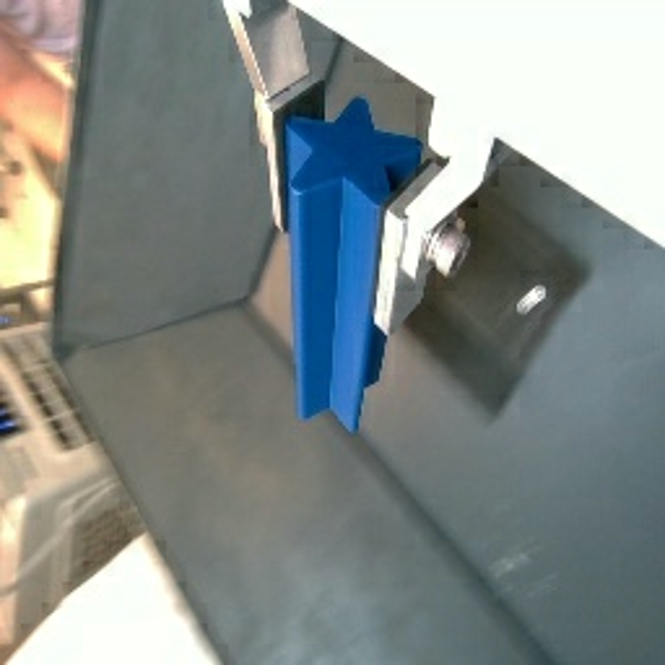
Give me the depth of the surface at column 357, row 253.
125 mm

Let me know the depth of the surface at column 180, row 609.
406 mm

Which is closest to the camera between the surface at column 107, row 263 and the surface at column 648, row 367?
the surface at column 648, row 367

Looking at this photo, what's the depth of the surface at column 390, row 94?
370 mm

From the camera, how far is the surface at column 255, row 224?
455 mm

